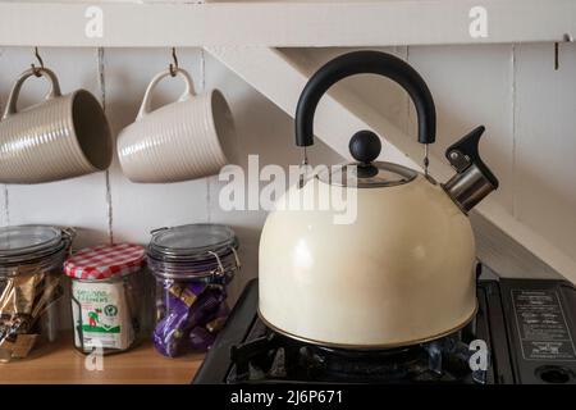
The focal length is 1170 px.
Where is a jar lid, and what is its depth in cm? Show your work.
Location: (192, 241)
Endpoints: (149, 246), (236, 237)
Size in pixels = √((236 − 149)² + (246 − 237)²) = 87 px
Physical size ≈ 9.2 cm
Depth = focal length × physical size ÷ size in pixels = 1170 × 9.2 ÷ 87 = 123.7 cm
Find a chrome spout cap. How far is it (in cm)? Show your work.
Location: (469, 172)
Endpoints: (467, 133), (469, 210)
Size in pixels = √((469 − 467)² + (210 − 133)²) = 77 px
Physical size ≈ 6.9 cm
Depth = focal length × physical size ÷ size in pixels = 1170 × 6.9 ÷ 77 = 104.8 cm
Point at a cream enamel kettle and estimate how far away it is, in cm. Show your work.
Location: (382, 241)
Endpoints: (348, 346), (410, 67)
Size in pixels = √((410 − 348)² + (346 − 67)²) = 286 px
Physical size ≈ 24.5 cm
Depth = focal length × physical size ÷ size in pixels = 1170 × 24.5 ÷ 286 = 100.2 cm
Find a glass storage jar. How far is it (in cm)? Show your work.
Location: (191, 285)
Endpoints: (178, 355), (200, 224)
Size in pixels = √((200 − 178)² + (355 − 224)²) = 133 px
Physical size ≈ 13.7 cm
Depth = focal length × physical size ÷ size in pixels = 1170 × 13.7 ÷ 133 = 120.5 cm
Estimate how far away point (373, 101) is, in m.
1.239
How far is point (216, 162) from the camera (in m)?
1.172
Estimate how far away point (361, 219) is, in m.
0.994
